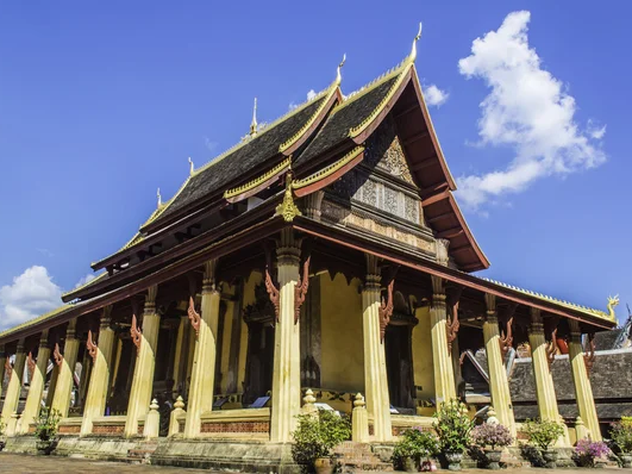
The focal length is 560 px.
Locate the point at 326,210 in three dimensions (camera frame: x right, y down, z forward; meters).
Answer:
(0.26, -0.66, 13.58)

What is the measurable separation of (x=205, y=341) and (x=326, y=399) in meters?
3.19

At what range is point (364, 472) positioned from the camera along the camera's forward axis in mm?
9124

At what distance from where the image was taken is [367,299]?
11906 millimetres

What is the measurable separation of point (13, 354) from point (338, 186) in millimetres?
17612

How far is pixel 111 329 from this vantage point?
1660 cm

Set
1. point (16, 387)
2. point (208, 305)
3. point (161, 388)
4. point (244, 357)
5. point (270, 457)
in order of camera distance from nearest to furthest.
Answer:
point (270, 457) < point (208, 305) < point (244, 357) < point (161, 388) < point (16, 387)

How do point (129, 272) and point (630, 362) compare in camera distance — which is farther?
point (630, 362)

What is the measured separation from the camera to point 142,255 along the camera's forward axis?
19029 mm

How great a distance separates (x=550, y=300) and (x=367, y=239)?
742cm

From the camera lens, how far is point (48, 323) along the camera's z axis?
19.2m

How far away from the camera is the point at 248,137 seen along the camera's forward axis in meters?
22.3

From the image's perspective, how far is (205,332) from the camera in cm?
1199

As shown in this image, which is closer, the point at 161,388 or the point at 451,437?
the point at 451,437

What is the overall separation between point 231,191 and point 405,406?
7.54 m

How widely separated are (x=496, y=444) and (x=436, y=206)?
7.54 m

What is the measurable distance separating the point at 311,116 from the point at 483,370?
13.7 metres

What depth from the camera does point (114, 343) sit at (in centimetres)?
2082

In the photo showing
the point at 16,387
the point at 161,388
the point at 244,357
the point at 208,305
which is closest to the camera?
the point at 208,305

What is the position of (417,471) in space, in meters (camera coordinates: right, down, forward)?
(1.78, 4.11, 9.81)

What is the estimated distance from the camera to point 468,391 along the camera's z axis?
23.6 metres

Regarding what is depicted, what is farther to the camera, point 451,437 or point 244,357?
point 244,357

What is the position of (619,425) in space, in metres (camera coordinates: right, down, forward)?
(9.45, 5.88, 17.55)
